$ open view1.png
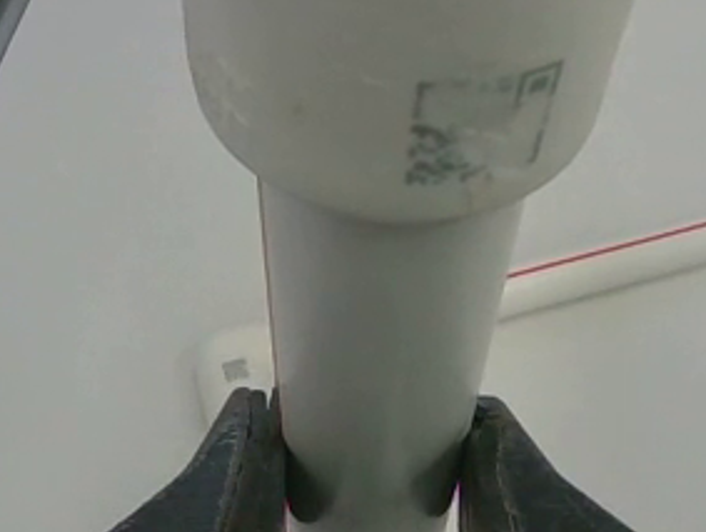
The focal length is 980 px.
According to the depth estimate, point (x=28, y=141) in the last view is 0.559 m from the camera.
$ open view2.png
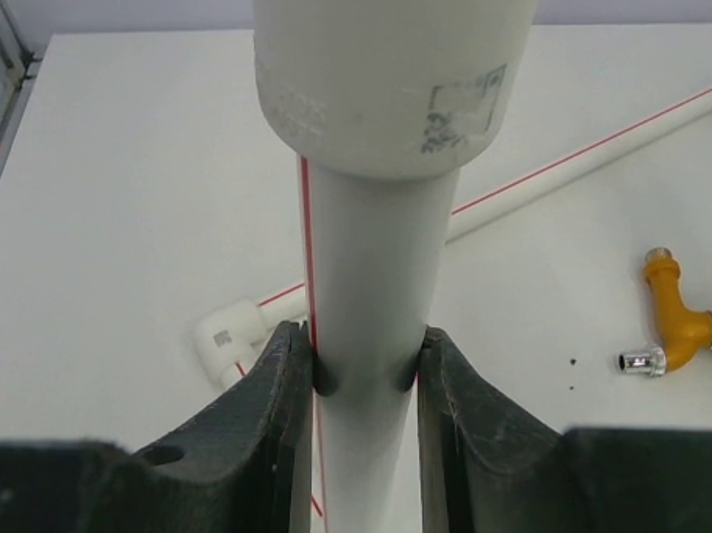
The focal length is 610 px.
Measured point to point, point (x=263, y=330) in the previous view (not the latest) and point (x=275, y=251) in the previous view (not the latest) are 0.382 m apart.
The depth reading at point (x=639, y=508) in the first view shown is 0.422 m.
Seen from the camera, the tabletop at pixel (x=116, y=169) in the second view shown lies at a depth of 0.551 m.
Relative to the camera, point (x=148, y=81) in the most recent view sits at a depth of 0.624 m.
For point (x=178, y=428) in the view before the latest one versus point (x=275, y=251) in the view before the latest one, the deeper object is point (x=178, y=428) in the view before the latest one.
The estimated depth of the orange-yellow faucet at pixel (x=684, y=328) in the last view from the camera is 0.436 m.
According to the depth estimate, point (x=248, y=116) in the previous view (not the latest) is 0.082 m from the camera.
